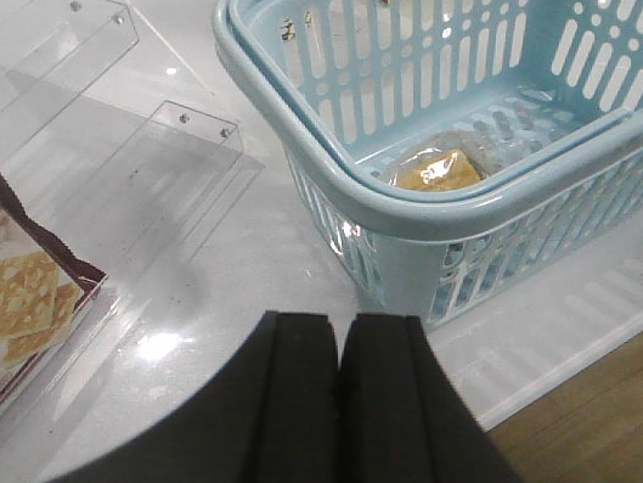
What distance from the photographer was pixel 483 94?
53.2 cm

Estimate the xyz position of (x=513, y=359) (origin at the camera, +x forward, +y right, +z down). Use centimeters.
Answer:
(40.4, 13.0, 8.0)

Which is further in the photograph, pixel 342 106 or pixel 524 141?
pixel 524 141

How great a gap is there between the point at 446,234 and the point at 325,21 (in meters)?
0.214

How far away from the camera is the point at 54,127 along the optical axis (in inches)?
22.71

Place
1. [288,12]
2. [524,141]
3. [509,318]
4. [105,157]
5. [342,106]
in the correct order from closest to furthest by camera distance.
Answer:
[288,12], [509,318], [342,106], [524,141], [105,157]

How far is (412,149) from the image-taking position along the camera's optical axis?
1.662 feet

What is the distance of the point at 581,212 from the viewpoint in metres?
0.376

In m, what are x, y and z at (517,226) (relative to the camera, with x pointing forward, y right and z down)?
(0.325, 0.108, -0.008)

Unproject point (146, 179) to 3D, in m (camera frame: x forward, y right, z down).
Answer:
(0.529, -0.153, -0.055)

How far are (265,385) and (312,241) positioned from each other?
15.10 inches

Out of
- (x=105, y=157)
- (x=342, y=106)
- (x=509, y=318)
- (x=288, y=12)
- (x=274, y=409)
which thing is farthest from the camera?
(x=105, y=157)

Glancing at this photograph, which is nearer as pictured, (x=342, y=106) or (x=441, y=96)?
(x=342, y=106)

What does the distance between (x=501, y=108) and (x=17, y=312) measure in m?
0.416

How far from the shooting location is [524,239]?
13.94 inches

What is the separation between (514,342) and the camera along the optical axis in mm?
411

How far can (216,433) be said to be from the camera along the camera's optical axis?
7.6 cm

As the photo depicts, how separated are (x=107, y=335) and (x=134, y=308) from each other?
26mm

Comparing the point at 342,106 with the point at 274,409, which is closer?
the point at 274,409

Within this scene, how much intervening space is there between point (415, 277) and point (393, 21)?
0.204 metres

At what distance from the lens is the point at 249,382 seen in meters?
0.090

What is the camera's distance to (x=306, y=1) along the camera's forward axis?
387 millimetres

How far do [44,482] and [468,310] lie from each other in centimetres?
29.1
